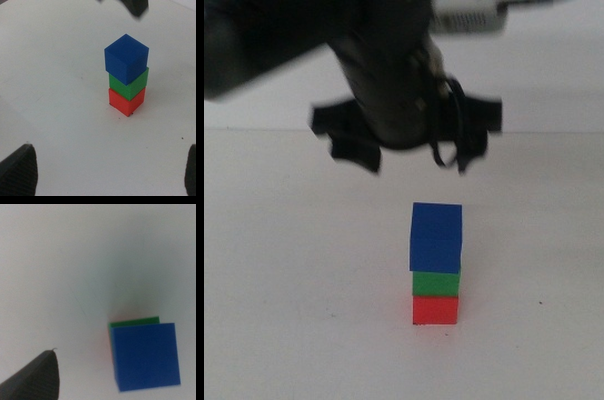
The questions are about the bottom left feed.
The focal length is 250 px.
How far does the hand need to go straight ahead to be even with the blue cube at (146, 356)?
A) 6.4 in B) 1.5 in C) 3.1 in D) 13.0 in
C) 3.1 in
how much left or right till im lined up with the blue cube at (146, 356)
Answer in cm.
1.3 cm to the right
